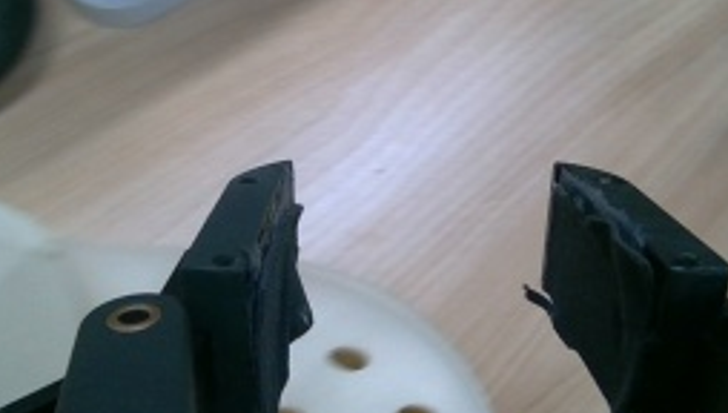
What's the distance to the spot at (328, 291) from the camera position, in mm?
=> 223 mm from the camera.
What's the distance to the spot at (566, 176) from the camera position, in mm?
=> 102 mm from the camera.
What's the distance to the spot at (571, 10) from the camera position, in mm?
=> 293 mm from the camera.
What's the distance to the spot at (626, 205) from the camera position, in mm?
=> 88 mm from the camera.
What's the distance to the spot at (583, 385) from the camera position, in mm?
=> 224 mm from the camera.
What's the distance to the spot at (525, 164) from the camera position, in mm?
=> 256 mm from the camera.
